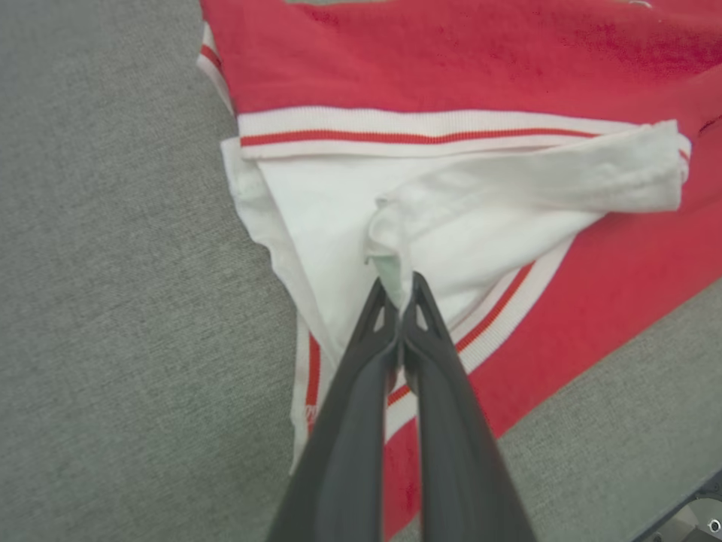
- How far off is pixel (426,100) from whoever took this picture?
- About 15 centimeters from the camera.
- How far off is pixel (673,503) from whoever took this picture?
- About 14 centimeters from the camera.
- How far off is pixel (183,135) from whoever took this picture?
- About 15 centimeters from the camera.
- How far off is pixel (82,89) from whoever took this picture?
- About 16 centimeters from the camera.
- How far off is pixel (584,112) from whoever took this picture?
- About 14 centimeters from the camera.
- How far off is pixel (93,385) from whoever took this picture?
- About 14 centimeters from the camera.
